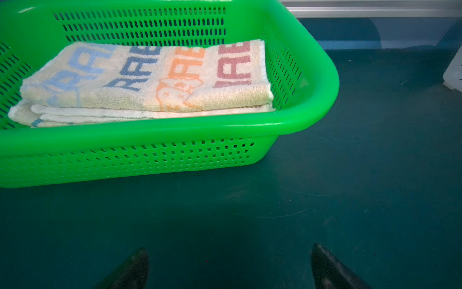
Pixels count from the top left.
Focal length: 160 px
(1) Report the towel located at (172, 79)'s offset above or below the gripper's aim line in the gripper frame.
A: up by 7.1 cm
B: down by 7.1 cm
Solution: A
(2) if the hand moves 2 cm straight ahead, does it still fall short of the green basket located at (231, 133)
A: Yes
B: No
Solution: A
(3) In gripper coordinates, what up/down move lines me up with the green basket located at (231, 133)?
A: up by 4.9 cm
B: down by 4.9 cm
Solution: A
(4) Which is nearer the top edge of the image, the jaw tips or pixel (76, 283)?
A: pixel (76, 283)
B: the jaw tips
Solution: B
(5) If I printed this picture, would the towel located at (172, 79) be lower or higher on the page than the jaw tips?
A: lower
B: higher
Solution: B
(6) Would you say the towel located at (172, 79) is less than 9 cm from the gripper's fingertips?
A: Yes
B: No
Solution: B
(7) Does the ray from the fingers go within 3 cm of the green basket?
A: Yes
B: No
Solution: B
